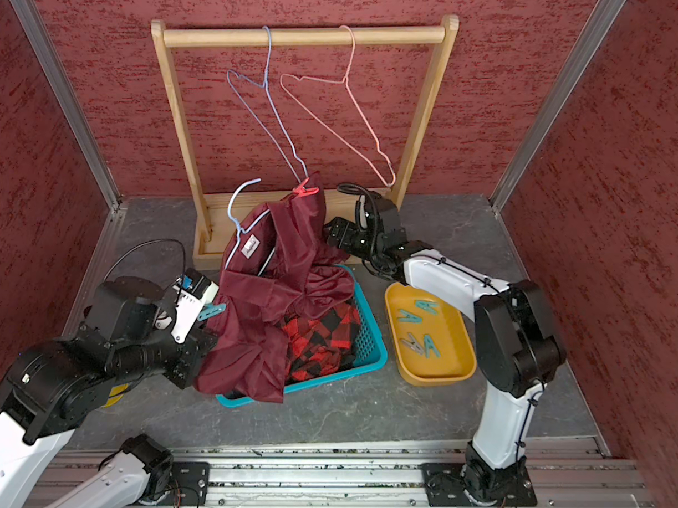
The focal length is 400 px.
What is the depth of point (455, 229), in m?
1.169
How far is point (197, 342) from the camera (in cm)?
52.2
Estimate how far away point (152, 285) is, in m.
0.480
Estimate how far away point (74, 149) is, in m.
1.058
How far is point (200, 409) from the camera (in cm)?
84.7
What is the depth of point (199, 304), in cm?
54.2
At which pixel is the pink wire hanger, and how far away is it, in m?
(389, 163), 0.777 m
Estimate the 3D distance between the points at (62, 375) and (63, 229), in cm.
72.9
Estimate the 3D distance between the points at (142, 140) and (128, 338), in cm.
79.4
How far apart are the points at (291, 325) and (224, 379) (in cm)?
23.0
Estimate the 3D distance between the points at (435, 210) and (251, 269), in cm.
73.5
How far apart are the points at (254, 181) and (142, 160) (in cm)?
76.6
